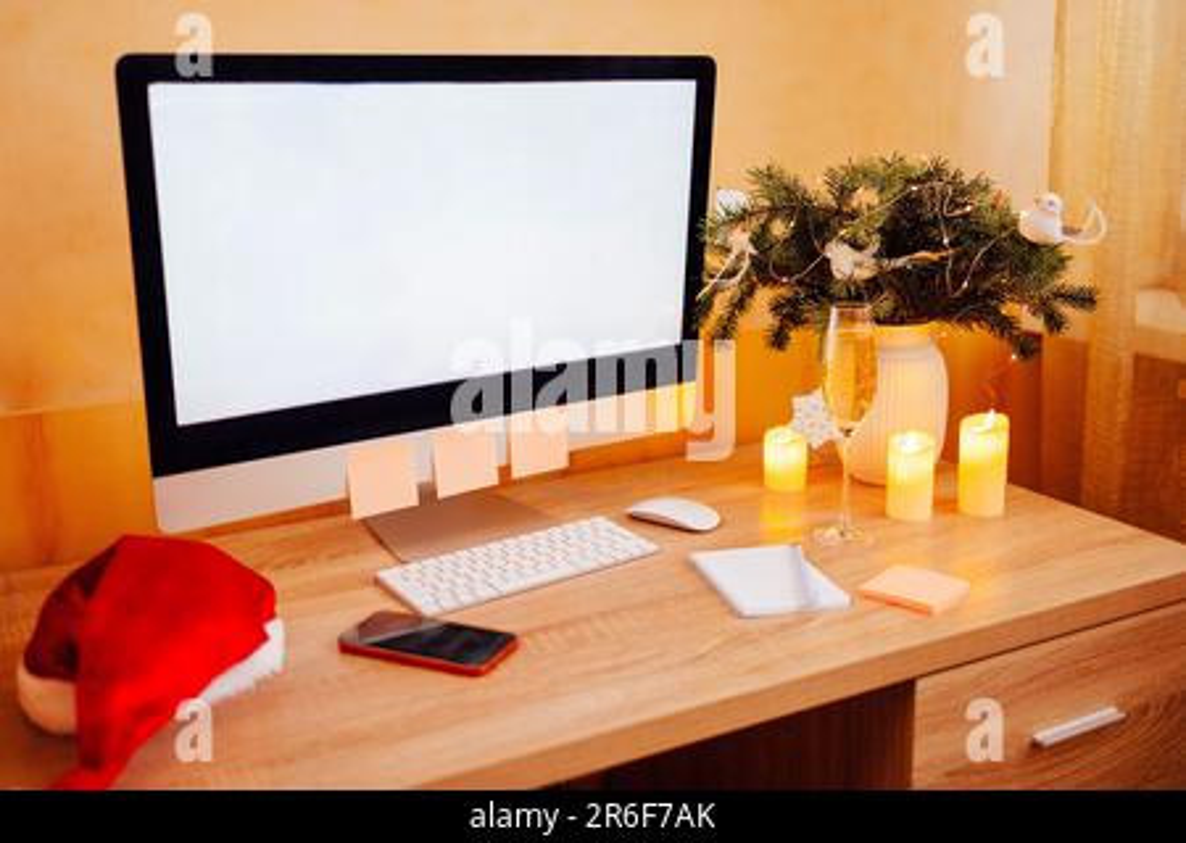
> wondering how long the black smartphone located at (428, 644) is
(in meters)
0.15
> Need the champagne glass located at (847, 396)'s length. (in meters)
0.23
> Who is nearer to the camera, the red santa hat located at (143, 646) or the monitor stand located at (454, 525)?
red santa hat
